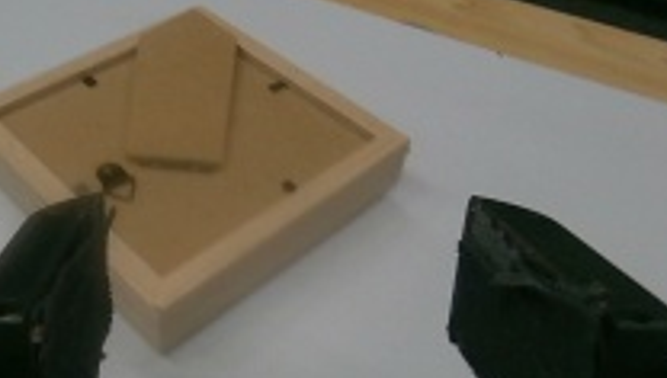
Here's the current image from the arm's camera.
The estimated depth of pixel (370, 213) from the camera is 27.9 cm.
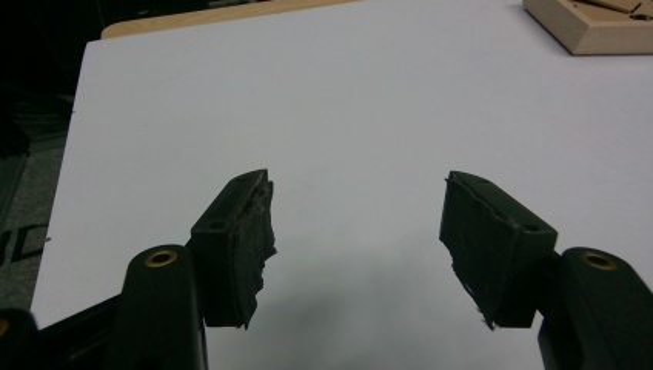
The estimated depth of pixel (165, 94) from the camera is 27.6 cm.
